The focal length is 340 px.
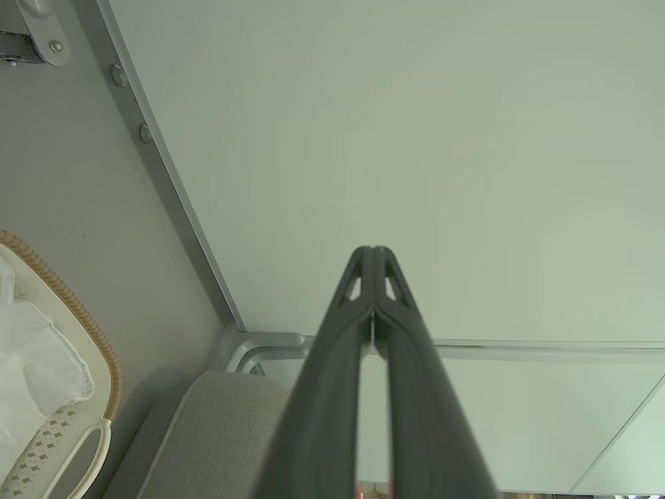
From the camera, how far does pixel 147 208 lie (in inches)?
27.39

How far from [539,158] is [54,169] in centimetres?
74.4

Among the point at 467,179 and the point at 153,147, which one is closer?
the point at 467,179

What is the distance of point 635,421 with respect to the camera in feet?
2.911

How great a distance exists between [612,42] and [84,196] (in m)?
0.810

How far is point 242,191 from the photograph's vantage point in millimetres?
663

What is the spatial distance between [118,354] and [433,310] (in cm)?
63.3

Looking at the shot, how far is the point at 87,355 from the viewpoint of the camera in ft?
1.426

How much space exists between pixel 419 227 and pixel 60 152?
1.963 ft

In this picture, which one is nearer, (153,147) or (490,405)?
(153,147)

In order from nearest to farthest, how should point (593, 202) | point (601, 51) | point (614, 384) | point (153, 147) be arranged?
point (601, 51) < point (593, 202) < point (153, 147) < point (614, 384)

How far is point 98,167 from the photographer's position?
0.589 metres

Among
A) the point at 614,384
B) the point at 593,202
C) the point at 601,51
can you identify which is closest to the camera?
the point at 601,51

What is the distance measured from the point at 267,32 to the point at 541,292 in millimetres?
700

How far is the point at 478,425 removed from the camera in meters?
1.003

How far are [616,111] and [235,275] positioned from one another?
77.8 cm

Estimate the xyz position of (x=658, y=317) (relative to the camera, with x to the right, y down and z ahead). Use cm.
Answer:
(71.3, 15.0, 66.2)

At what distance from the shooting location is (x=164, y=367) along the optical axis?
743 mm

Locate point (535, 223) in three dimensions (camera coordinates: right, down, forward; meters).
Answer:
(0.371, -0.047, 0.584)

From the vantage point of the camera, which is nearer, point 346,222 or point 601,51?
point 601,51

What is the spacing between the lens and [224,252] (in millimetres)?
767

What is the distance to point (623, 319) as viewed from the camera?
0.681 metres

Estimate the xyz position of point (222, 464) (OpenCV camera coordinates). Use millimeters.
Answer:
(-173, 342, 554)
